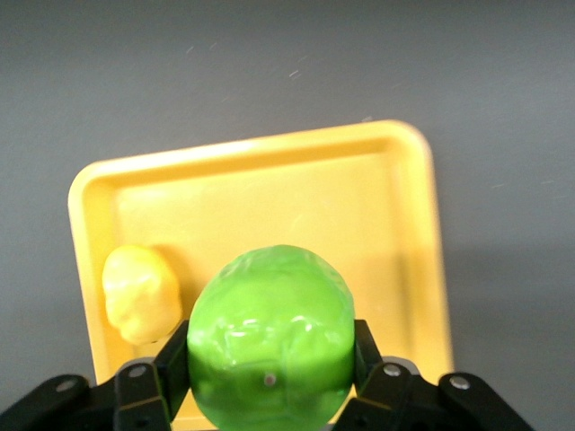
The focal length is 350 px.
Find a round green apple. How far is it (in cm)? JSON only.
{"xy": [270, 331], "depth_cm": 12.0}
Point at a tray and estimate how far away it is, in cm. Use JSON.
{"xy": [346, 192], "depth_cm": 32.6}
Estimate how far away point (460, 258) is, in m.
0.322
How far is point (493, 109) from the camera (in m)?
0.314
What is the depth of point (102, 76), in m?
0.339
